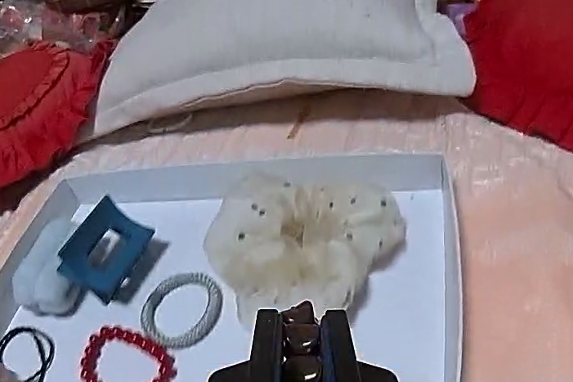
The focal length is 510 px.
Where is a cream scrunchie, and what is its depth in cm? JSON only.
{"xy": [302, 234], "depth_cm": 31.9}
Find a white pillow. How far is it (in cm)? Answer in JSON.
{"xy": [284, 34], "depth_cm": 42.7}
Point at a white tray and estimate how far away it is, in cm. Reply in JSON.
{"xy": [436, 271], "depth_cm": 30.9}
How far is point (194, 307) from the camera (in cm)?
33.0
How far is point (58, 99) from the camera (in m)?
0.505
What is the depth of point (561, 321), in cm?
25.5
